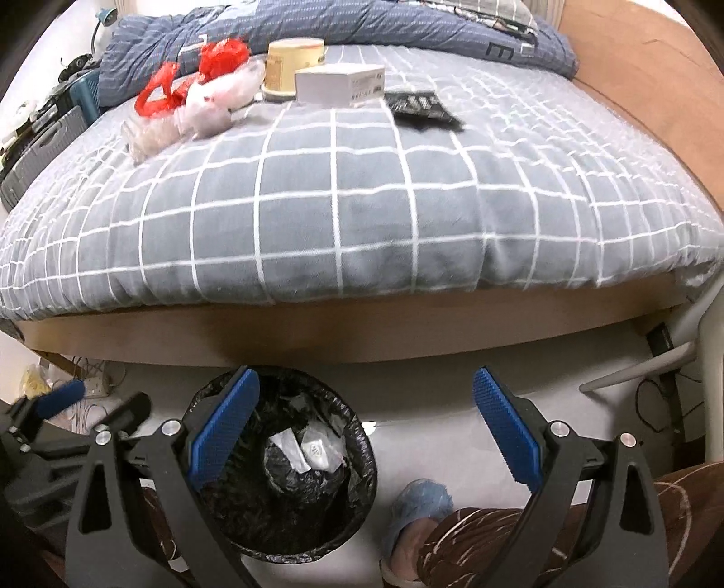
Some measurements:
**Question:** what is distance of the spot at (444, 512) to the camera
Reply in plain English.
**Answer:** The spot at (444, 512) sits 40.1 cm from the camera.

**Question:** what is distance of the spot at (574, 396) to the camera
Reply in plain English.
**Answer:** The spot at (574, 396) sits 56.8 cm from the camera.

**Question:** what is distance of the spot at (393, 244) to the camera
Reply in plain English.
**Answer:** The spot at (393, 244) sits 16.9 cm from the camera.

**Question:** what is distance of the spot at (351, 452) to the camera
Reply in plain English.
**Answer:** The spot at (351, 452) sits 31.0 cm from the camera.

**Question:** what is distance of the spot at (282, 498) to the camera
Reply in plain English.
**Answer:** The spot at (282, 498) sits 42.8 cm from the camera.

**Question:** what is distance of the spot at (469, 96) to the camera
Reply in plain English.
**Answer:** The spot at (469, 96) sits 29.1 cm from the camera.

